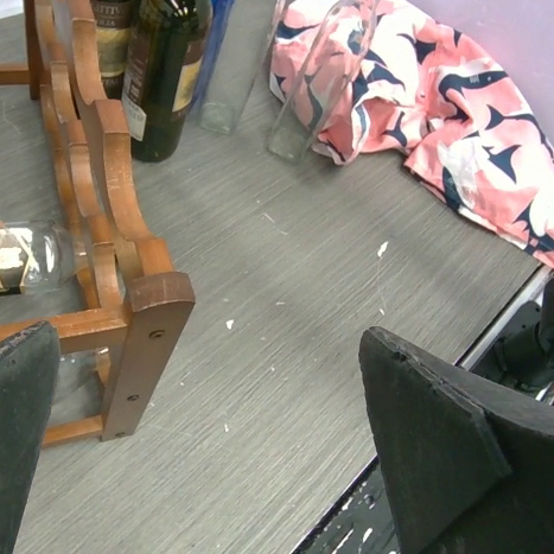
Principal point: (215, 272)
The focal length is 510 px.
1. In the camera frame (x forward, y right, z down), what are the coordinates of the wine bottle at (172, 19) if the origin is placed at the point where the gripper's fingertips meet? Use m.
(0.315, -0.036, -0.248)
